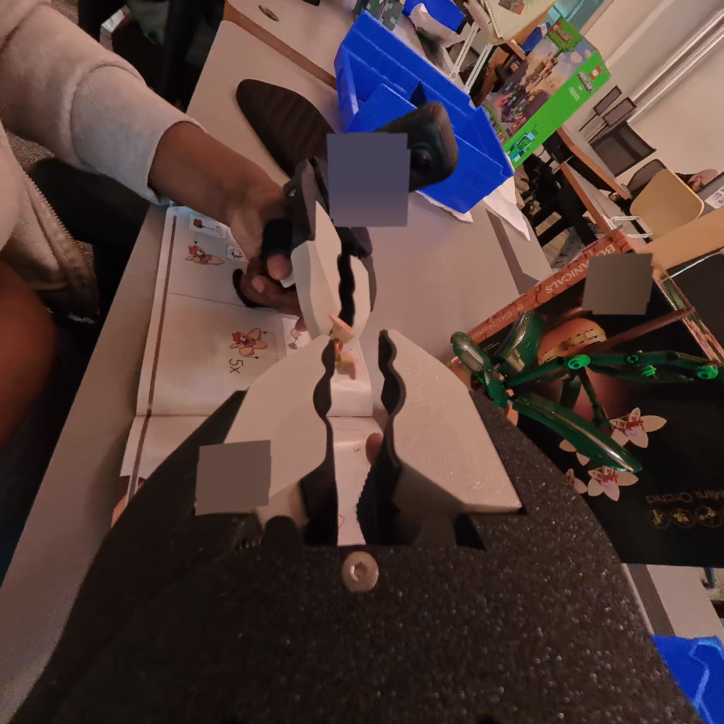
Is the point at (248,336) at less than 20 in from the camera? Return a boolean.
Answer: True
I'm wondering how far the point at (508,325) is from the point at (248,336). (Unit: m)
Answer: 0.290 m or so.
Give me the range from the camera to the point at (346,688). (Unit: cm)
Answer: It's 3.8 cm away.
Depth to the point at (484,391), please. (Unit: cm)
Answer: The point at (484,391) sits about 26.2 cm away.
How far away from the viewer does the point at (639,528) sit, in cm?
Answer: Its depth is about 23.0 cm.
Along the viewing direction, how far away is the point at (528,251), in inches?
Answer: I'd say 27.7 in.
